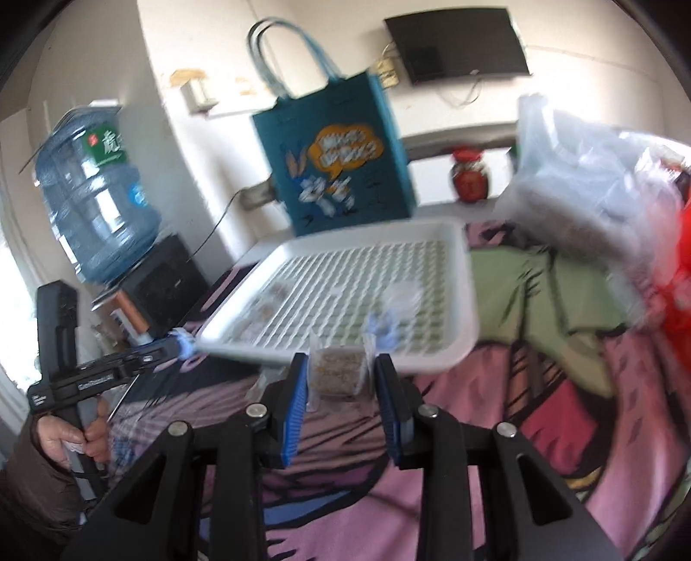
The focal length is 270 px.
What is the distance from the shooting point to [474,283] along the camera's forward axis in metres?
0.270

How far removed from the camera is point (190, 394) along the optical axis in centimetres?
26.8

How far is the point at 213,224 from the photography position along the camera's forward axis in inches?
22.05

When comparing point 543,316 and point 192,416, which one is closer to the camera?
point 543,316

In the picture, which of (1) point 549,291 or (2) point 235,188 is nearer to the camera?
(1) point 549,291

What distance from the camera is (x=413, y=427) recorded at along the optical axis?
70 mm

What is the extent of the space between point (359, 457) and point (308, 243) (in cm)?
34.9

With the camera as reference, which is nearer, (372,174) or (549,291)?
(549,291)

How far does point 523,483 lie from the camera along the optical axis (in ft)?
0.134

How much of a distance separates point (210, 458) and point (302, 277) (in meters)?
0.337

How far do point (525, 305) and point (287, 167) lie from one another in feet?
1.541

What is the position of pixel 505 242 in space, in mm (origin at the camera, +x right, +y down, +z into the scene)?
(224, -68, 310)

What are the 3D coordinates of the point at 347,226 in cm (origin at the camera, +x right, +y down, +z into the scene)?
(1.1, -12.9, 51.7)

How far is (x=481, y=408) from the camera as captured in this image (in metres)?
0.161

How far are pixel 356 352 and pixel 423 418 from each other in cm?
5.1

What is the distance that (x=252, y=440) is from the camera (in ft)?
0.203

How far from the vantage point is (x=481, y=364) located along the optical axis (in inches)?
7.48

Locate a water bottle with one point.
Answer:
(95, 194)
